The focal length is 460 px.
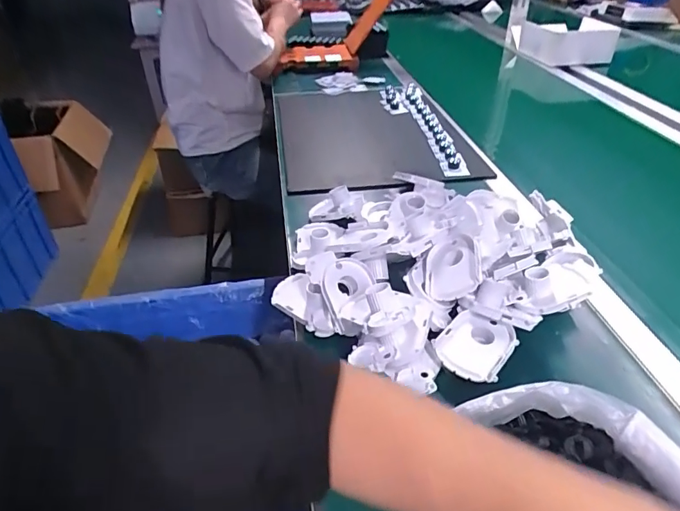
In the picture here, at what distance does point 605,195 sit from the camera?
62.87 inches

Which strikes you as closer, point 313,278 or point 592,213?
point 313,278

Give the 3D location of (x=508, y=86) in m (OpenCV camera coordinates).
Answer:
(0.520, -0.520, 1.430)

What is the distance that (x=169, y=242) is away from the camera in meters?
1.720

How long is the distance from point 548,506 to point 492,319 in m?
0.268

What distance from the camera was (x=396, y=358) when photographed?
0.443 metres

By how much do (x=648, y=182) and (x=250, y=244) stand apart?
1.325 meters

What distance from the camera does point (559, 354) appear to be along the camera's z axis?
530 millimetres

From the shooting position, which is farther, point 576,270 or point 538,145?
point 538,145

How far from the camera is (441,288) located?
0.524 metres

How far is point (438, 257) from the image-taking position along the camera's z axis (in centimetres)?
54.9

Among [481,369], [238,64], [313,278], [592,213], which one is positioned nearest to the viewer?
[481,369]

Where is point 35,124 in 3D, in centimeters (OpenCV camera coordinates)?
(-118.3, -50.8, 180.1)

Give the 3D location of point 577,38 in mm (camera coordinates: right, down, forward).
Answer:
(607, -553, 1185)

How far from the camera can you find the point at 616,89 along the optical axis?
3.972 feet

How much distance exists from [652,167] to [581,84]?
0.389 meters

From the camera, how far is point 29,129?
179.8 centimetres

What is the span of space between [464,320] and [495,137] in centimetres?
129.6

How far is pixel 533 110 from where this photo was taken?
1.455 meters

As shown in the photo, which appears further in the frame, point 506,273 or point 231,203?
point 231,203

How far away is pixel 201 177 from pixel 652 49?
1536mm

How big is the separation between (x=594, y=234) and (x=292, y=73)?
4.031 feet

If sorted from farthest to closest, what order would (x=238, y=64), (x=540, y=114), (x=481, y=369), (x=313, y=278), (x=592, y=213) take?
(x=592, y=213) > (x=540, y=114) > (x=238, y=64) > (x=313, y=278) > (x=481, y=369)
